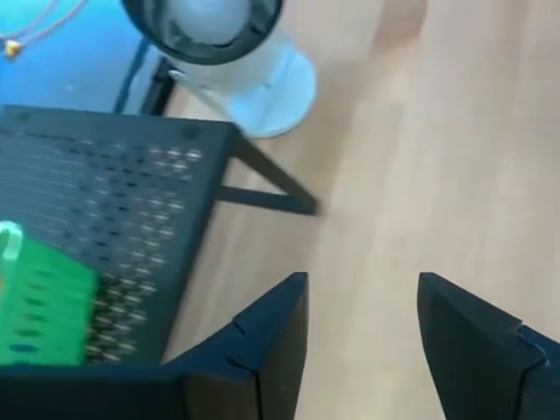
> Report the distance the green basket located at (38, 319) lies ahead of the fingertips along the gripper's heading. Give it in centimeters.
I'd say 6.4 centimeters.
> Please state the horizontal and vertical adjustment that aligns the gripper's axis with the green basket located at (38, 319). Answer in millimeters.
It's 150 millimeters to the left and 54 millimeters down.
